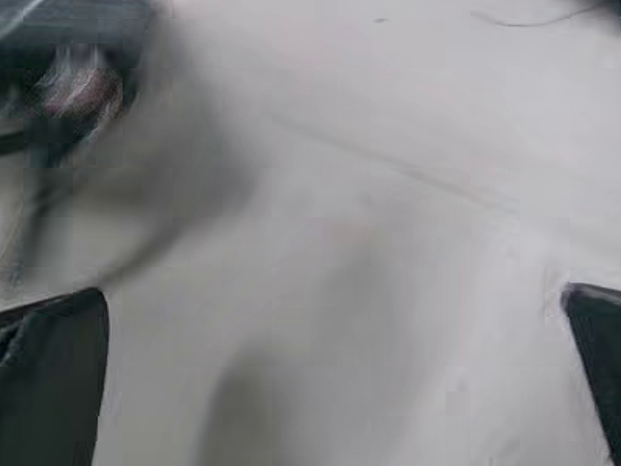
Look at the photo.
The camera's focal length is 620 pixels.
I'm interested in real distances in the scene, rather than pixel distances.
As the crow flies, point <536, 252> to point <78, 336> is 129 mm.
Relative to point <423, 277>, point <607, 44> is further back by 69 mm.
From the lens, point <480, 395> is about 142 mm away.
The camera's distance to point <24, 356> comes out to 67 mm.
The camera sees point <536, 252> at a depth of 170 mm.
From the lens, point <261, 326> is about 149 mm away.
